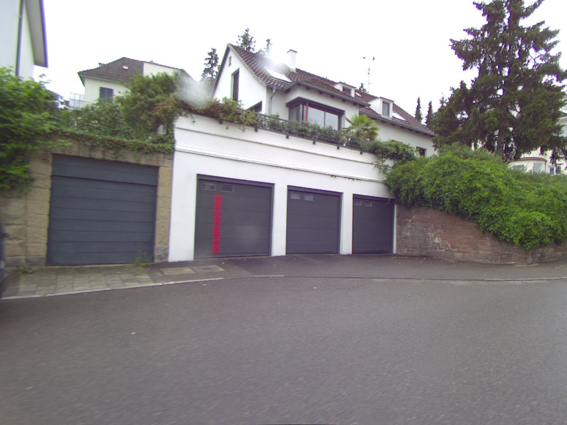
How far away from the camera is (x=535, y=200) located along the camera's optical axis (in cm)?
1127

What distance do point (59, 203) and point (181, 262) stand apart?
3.33 m

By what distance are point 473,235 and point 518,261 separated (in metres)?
2.03

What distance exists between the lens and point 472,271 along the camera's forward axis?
8726mm

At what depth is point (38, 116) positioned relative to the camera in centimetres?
789

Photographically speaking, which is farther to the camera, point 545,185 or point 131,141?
point 545,185

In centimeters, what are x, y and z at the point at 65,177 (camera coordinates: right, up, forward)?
(-554, 84, 919)

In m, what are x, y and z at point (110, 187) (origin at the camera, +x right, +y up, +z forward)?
(-4.68, 0.65, 9.73)

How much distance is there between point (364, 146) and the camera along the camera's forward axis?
14.7 meters

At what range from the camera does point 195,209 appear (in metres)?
10.8

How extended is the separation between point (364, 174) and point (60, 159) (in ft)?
34.2

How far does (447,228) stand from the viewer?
43.1 feet

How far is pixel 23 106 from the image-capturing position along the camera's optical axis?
836cm

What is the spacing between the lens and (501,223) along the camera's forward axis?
1120 cm

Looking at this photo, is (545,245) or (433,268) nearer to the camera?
(433,268)

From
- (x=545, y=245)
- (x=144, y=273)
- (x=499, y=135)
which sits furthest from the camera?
(x=499, y=135)

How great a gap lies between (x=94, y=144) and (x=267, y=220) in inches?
218

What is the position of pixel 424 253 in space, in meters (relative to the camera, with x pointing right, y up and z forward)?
(5.57, -1.54, 13.49)

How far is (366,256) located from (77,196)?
890 centimetres

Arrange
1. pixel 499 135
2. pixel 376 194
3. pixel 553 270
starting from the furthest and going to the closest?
pixel 499 135, pixel 376 194, pixel 553 270

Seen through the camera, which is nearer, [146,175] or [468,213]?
[146,175]

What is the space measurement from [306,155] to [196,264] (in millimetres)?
5851

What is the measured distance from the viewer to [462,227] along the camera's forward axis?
496 inches
